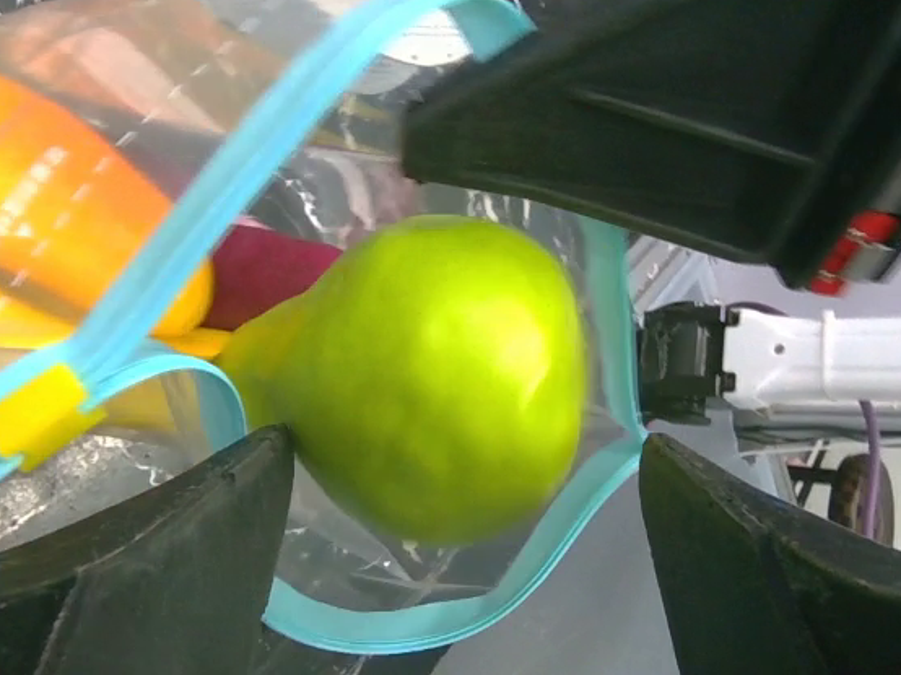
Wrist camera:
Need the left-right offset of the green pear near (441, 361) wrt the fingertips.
Probably 0.4 centimetres left.

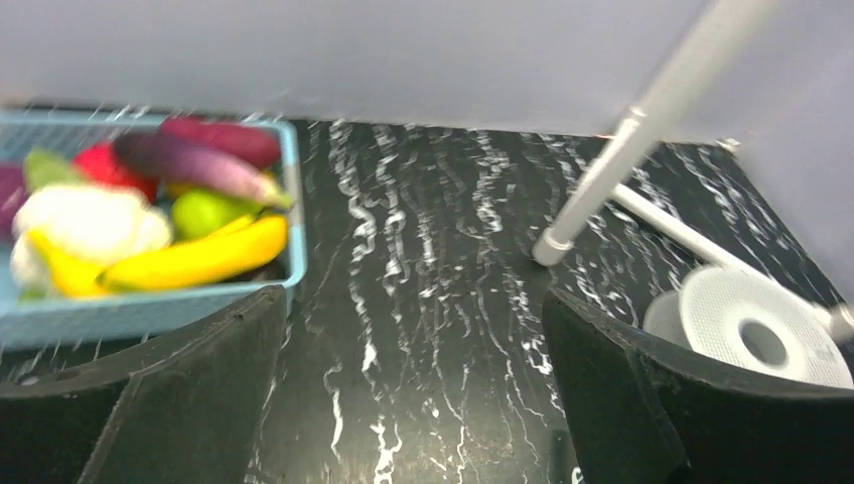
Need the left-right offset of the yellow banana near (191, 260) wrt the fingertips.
Probably 18.1 centimetres left.

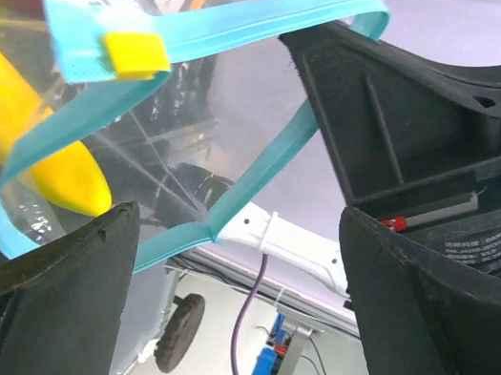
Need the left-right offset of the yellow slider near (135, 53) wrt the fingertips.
Probably 2.7 centimetres left.

